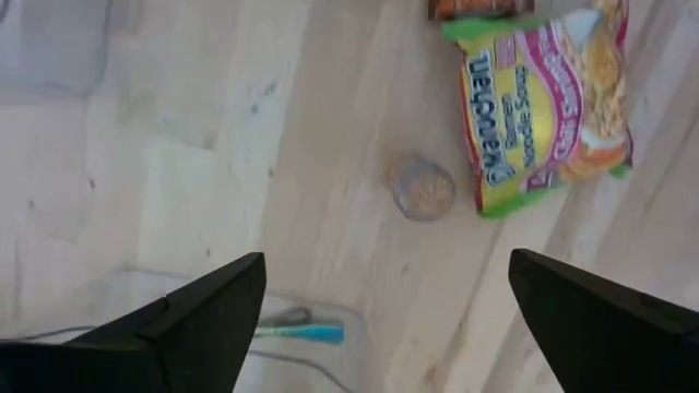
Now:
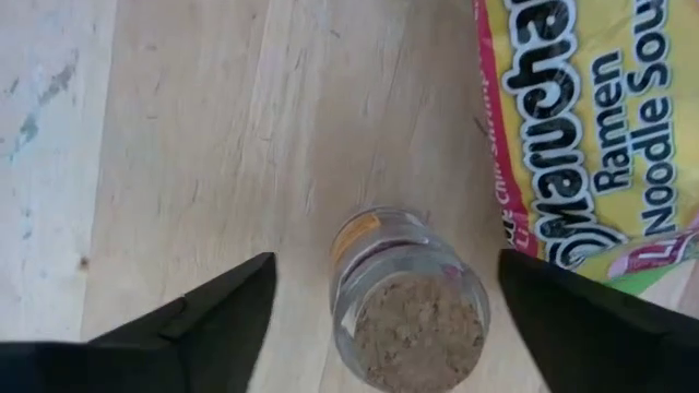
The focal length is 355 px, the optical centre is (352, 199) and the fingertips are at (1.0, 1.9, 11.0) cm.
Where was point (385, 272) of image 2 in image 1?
[416, 173]
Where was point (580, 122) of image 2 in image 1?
[497, 119]
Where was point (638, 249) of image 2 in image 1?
[529, 178]
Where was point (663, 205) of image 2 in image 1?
[530, 154]
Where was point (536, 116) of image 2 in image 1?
[480, 115]
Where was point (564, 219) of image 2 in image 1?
[492, 159]
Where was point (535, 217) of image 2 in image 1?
[481, 159]
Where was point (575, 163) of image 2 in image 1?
[496, 136]
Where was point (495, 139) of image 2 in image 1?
[465, 124]
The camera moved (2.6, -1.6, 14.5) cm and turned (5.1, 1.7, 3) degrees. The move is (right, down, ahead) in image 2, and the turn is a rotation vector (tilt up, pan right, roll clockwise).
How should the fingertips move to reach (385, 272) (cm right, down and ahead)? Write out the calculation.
Match in image 1: (416, 173)
Lens distortion: small
Corrected for the turn = (416, 173) rotated by (-5.1, -1.7, -3) degrees = (404, 202)
Shift in y = 202 - 272 = -70 px
Pixels from centre = 202 - 199 = 3 px
Depth = (focal length * move down - pixels from centre * move ahead) / shift = (355 * (-1.6) - 3 * 14.5) / (-70) = (-568 - 43.5) / (-70) = -611.5 / (-70) = 8.7 cm
Right of the camera = (x - centre x) * depth / focal length = (385 - 352) * 8.7 / 355 = 0.8 cm
Down from the camera = (y - centre y) * depth / focal length = (272 - 199) * 8.7 / 355 = 1.8 cm
From the fingertips = (right, down, depth) - fingertips = (0.8, 1.8, 8.7) - (1.0, 1.9, 11.0) = (-0.2, -0.1, -2.3) cm
Between the fingers? yes
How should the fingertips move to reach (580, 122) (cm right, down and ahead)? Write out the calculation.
Match in image 1: (497, 119)
Lens distortion: small
Corrected for the turn = (497, 119) rotated by (-5.1, -1.7, -3) degrees = (479, 145)
Shift in x = 479 - 580 = -101 px
Pixels from centre = 479 - 352 = 127 px
Depth = (focal length * move right - pixels from centre * move ahead) / shift = (355 * 2.6 - 127 * 14.5) / (-101) = (923 - 1841.5) / (-101) = -918.5 / (-101) = 9.1 cm
Right of the camera = (x - centre x) * depth / focal length = (580 - 352) * 9.1 / 355 = 5.8 cm
Down from the camera = (y - centre y) * depth / focal length = (122 - 199) * 9.1 / 355 = -2.0 cm
From the fingertips = (right, down, depth) - fingertips = (5.8, -2.0, 9.1) - (1.0, 1.9, 11.0) = (4.8, -3.9, -1.9) cm
Between the fingers? no
